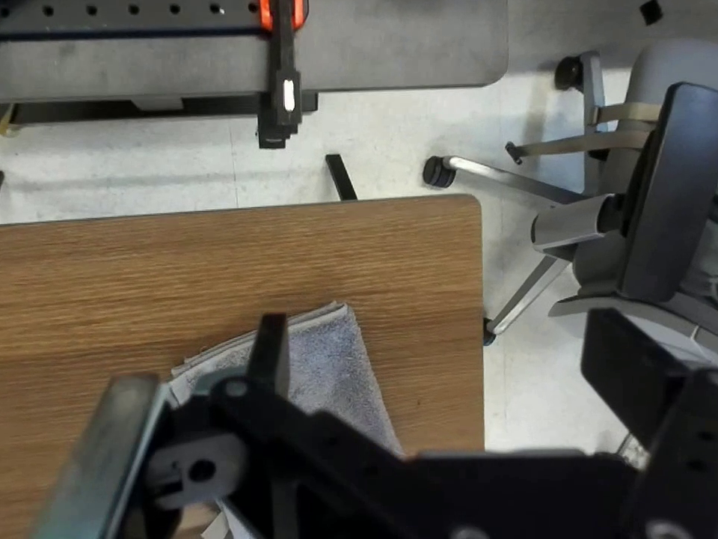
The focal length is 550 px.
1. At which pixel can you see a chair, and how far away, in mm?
column 675, row 195, 621 millimeters
